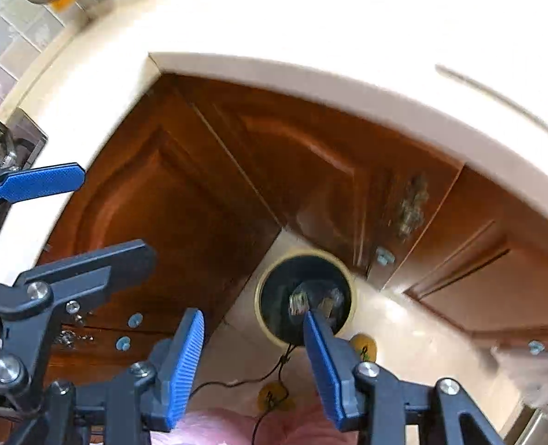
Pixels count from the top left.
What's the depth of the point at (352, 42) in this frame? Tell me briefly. Somewhere near 0.174 m.
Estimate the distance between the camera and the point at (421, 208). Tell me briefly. The depth is 0.249 m.
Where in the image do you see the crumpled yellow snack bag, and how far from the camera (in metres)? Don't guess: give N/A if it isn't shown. N/A
